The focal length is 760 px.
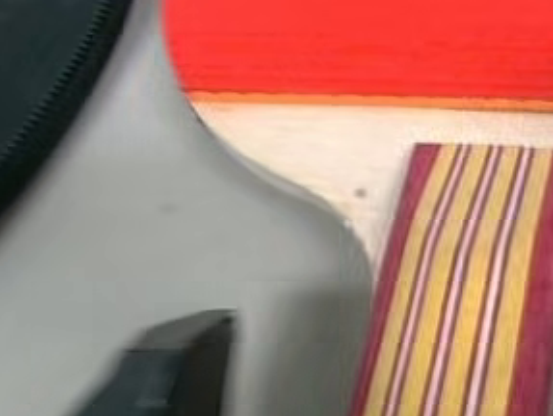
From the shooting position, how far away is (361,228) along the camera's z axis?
0.370ft

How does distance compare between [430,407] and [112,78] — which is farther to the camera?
[112,78]

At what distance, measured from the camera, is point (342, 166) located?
0.391ft

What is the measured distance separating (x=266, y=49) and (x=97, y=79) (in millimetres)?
43

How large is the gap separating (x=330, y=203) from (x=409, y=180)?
0.014 m

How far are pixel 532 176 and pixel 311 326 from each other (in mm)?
41

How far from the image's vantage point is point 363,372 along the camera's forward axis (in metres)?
0.093

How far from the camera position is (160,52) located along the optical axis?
15.9 cm

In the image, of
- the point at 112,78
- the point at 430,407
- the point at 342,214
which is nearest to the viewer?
the point at 430,407

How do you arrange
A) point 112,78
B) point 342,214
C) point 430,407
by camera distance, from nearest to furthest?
point 430,407 < point 342,214 < point 112,78

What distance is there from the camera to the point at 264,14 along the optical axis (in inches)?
5.43

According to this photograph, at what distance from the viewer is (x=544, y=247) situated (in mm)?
93

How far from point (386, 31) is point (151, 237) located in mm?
55

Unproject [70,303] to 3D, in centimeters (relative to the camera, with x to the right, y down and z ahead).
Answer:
(-3.6, 1.7, 13.6)

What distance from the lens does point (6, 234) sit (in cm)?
14.9

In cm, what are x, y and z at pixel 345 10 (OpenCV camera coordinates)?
(1.2, -3.4, 13.4)

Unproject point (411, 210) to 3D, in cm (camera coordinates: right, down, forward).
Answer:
(1.9, 0.0, 10.4)

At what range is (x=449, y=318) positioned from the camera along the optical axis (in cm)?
9.0

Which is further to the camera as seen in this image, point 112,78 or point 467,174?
point 112,78

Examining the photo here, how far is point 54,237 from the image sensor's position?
14.5cm

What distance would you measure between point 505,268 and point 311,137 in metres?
0.043

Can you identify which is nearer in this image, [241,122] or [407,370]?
[407,370]

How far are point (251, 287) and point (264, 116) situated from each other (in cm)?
2.9
